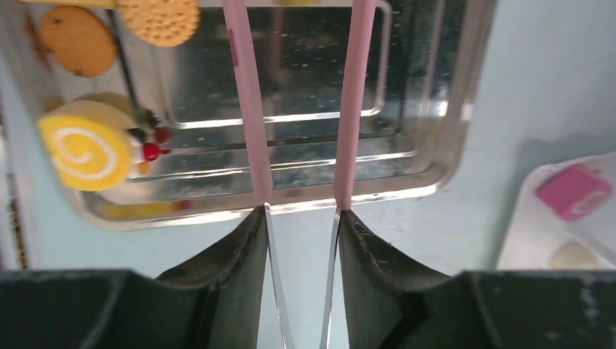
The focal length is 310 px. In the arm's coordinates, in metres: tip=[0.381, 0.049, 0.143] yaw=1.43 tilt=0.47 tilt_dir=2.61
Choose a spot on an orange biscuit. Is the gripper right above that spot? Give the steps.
Orange biscuit: at (75, 35)
Going straight down, the gripper lands at: (276, 129)
Gap right in the picture ≈ -0.129 m
Gap up in the picture ≈ 0.076 m
Picture right, in the arm's axes = (cos(yaw), sin(yaw)) = (cos(1.43), sin(1.43)) = (0.140, 0.990)
Picture up, in the arm's axes = (-sin(yaw), cos(yaw)) = (-0.990, 0.140)
Move = gap right × picture right + gap up × picture up = -0.129 × (0.140, 0.990) + 0.076 × (-0.990, 0.140) = (-0.093, -0.117) m
Goal = tip + move = (0.381, 0.049) + (-0.093, -0.117) = (0.288, -0.068) m
Distance to move = √((-0.093)² + (-0.117)²) = 0.149 m
Lined up (within 0.02 m)? 0.149 ≥ 0.02, so no
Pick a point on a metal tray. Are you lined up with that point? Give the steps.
Metal tray: at (431, 33)
Going straight down, the gripper lands at: (276, 129)
Gap right in the picture ≈ 0.131 m
Gap up in the picture ≈ 0.076 m
Picture right, in the arm's axes = (cos(yaw), sin(yaw)) = (cos(1.43), sin(1.43)) = (0.140, 0.990)
Picture up, in the arm's axes = (-sin(yaw), cos(yaw)) = (-0.990, 0.140)
Move = gap right × picture right + gap up × picture up = 0.131 × (0.140, 0.990) + 0.076 × (-0.990, 0.140) = (-0.057, 0.140) m
Goal = tip + move = (0.381, 0.049) + (-0.057, 0.140) = (0.324, 0.189) m
Distance to move = √((-0.057)² + 0.140²) = 0.151 m
Lined up (within 0.02 m)? 0.151 ≥ 0.02, so no
